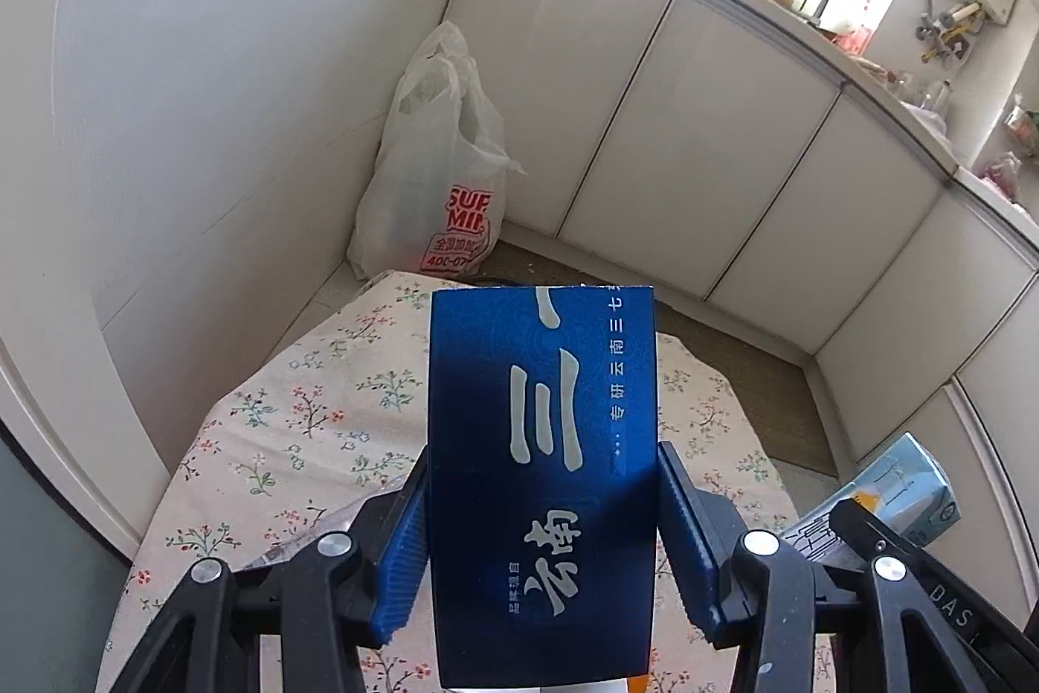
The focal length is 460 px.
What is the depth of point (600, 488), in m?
0.10
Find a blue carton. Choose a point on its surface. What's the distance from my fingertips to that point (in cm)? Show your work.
Where the fingertips would meet: at (547, 462), depth: about 13.1 cm
Blue carton: at (542, 379), depth: about 10.6 cm
Forward = object depth - fingertip depth = 10.6 - 13.1 = -2.5 cm
Right of the fingertips: about -0.1 cm
Down from the fingertips: about -2.6 cm
Straight-line distance = sqrt(forward^2 + right^2 + down^2) = sqrt((-2.5)^2 + (-0.1)^2 + (-2.6)^2) = 3.6 cm
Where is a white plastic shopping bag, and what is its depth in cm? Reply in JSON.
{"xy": [430, 208], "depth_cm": 76.7}
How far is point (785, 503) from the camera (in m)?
0.46
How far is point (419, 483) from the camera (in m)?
0.10
